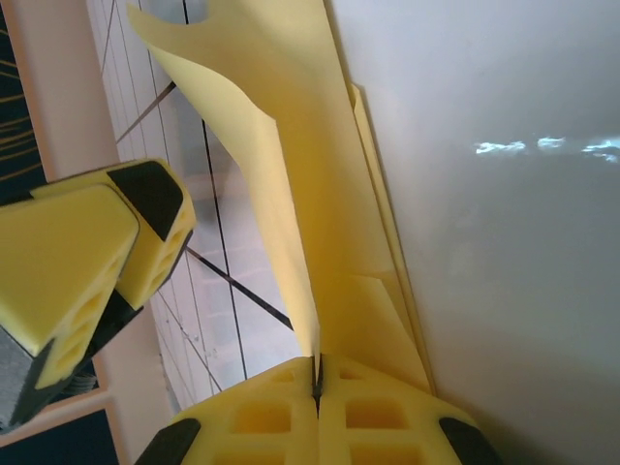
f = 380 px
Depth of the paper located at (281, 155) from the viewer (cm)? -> 9.0
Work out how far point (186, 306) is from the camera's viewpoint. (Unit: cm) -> 32.5
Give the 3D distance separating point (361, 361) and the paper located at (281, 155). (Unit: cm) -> 5.1
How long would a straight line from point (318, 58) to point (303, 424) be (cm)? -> 7.0
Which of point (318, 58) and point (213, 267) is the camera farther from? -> point (213, 267)
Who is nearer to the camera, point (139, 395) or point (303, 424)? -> point (303, 424)
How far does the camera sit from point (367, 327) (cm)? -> 8.4
